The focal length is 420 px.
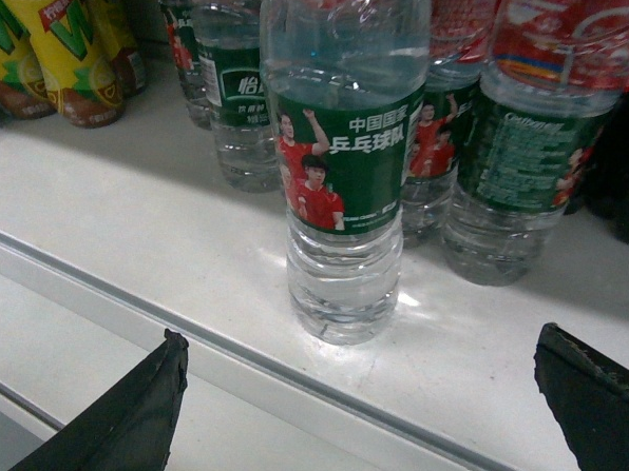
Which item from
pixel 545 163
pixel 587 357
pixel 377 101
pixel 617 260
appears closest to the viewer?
pixel 587 357

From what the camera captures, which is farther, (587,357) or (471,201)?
(471,201)

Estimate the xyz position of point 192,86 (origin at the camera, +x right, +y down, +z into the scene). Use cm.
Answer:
(-11.3, -13.8, 39.8)

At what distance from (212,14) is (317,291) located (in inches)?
7.31

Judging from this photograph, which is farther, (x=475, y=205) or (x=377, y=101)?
(x=475, y=205)

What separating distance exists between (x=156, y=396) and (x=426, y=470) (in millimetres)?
178

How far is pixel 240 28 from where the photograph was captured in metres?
0.264

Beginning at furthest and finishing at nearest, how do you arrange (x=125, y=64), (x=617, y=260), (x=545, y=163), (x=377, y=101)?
(x=125, y=64) > (x=617, y=260) > (x=545, y=163) > (x=377, y=101)

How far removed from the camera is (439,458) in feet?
0.662

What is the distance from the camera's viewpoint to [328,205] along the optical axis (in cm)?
16.4

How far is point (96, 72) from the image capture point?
40.7cm

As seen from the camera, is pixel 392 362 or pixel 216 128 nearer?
pixel 392 362

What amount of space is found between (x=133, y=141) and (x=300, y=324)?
27.8 cm

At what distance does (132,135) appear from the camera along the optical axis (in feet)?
1.392

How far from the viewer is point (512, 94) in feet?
0.641

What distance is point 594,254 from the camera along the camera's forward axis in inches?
11.30

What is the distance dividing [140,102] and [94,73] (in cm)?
7.2

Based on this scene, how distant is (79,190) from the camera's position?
359 millimetres

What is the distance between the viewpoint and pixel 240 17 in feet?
0.857

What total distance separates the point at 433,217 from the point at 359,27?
16.4 centimetres

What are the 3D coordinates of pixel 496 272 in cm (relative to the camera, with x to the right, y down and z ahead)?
(11.3, 2.3, 25.8)

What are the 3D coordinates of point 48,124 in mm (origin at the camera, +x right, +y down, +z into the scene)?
(-277, -115, 445)

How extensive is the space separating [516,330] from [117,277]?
0.254 meters
